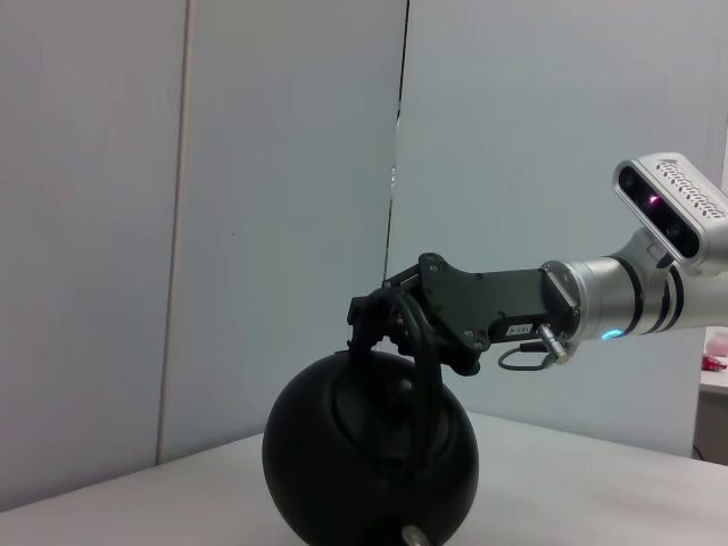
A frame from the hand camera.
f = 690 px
Question: I need to know: is the teapot seen at (370, 456) over 60cm from the camera?
Answer: no

Question: Say how far the spot at (118, 320) is from the teapot seen at (370, 456).
Answer: That's roughly 28.4cm.

Question: dist the spot at (427, 187) to the spot at (223, 215)?
Answer: They're about 35.5cm apart.

Question: Report the depth value at the spot at (504, 353).
Answer: Around 81.7cm.

Question: What is the distance between the camera and the spot at (118, 320)?
Answer: About 56.2cm.

Question: Please compare the spot at (223, 215) and the spot at (427, 187) and say which is nearer to the camera.
Answer: The spot at (223, 215) is nearer.

